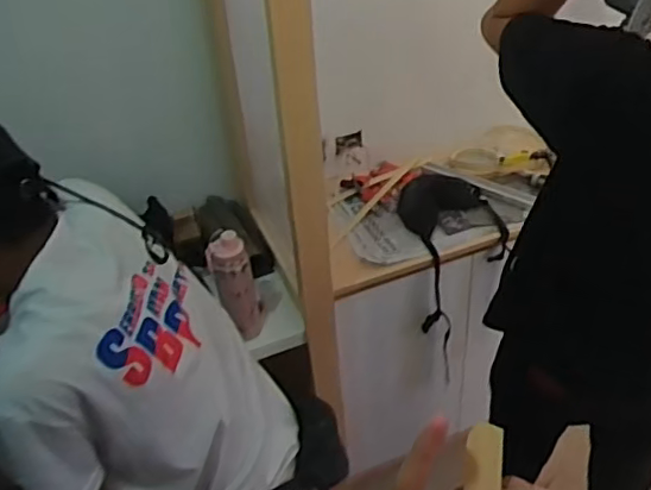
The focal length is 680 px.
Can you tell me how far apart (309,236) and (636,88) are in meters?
0.640

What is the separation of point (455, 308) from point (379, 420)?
35.0 cm

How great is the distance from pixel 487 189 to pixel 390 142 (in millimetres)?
433

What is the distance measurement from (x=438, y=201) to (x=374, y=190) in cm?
17.5

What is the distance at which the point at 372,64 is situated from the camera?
1922 mm

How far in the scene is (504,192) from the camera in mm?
1750

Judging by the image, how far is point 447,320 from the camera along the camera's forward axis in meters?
1.732

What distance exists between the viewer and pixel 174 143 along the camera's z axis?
1.628m

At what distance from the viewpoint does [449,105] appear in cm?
215.7

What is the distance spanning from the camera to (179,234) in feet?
4.930

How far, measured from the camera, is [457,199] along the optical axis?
68.34 inches

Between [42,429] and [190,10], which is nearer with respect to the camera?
[42,429]

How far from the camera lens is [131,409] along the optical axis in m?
0.815

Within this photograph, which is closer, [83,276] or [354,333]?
[83,276]

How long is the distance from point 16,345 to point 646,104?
84.2 centimetres

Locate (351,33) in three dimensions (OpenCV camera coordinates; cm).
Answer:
(6.9, -57.1, 183.0)

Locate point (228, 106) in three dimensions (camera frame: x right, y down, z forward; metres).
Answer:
(-0.246, -0.351, 1.716)

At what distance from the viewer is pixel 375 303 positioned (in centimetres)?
159.7

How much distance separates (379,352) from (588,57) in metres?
0.933

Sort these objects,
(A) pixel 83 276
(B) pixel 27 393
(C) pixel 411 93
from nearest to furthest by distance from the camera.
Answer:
(B) pixel 27 393 < (A) pixel 83 276 < (C) pixel 411 93

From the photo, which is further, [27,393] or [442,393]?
[442,393]

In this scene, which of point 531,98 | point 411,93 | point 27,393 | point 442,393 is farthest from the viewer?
point 411,93

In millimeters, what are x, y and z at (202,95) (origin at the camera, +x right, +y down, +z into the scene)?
(-303, -367, 1663)
